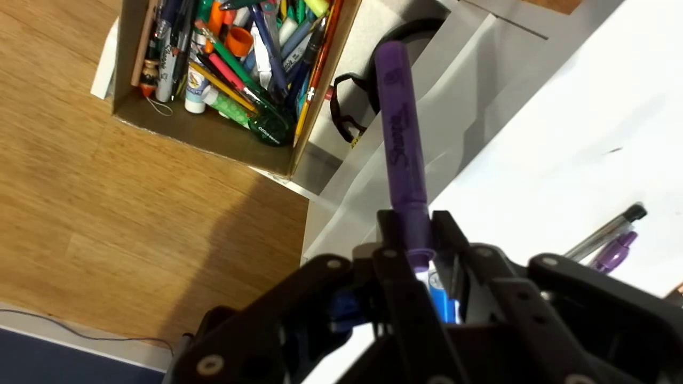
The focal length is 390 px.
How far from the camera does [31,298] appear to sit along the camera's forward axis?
1.347 m

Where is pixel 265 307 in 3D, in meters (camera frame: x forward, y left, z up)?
(0.100, 0.020, -0.029)

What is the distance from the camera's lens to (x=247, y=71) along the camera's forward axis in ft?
1.448

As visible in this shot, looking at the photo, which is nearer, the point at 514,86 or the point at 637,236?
the point at 514,86

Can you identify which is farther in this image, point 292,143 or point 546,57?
point 292,143

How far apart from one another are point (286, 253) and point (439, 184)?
1.057 meters

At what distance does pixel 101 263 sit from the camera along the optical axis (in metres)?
1.265

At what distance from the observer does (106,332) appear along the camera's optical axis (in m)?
1.446

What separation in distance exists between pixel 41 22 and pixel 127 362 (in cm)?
113.1

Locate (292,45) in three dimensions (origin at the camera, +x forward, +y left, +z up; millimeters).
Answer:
(427, 56, 163)

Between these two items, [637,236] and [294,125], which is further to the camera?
[294,125]

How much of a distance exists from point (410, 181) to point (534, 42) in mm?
149

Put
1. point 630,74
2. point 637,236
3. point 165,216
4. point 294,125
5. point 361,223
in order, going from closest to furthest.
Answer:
point 630,74 → point 637,236 → point 361,223 → point 294,125 → point 165,216

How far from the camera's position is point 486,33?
1.040ft

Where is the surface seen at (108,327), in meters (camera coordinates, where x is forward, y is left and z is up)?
(1.431, 0.862, -0.486)

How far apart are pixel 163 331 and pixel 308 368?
5.132 ft

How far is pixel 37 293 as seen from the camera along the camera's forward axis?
133.5 centimetres

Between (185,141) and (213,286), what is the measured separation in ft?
3.308

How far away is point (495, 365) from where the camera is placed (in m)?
0.083

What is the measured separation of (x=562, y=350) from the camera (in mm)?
76

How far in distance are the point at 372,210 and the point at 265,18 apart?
24.4 centimetres

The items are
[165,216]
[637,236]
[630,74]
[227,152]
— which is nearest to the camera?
[630,74]

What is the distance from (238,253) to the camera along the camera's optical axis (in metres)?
1.252
